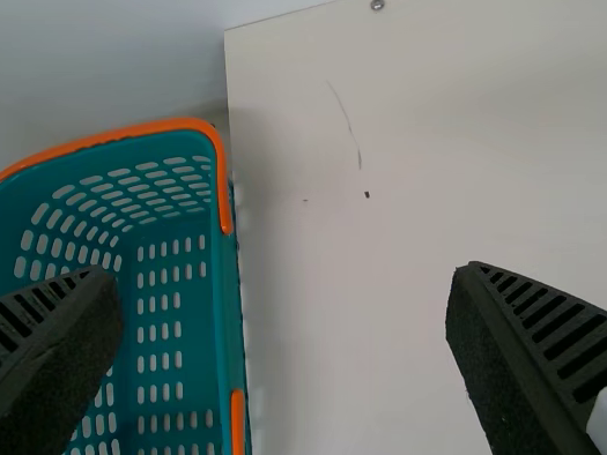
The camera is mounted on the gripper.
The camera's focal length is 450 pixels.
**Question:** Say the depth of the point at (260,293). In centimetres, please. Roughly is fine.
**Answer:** 41 cm

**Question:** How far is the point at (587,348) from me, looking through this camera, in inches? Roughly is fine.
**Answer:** 3 in

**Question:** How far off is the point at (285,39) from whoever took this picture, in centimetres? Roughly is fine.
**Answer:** 48 cm

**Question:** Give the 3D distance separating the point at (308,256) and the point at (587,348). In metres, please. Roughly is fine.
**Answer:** 0.33 m

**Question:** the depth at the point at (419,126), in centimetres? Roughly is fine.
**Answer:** 42 cm

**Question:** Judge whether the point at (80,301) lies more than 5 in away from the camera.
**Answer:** nope

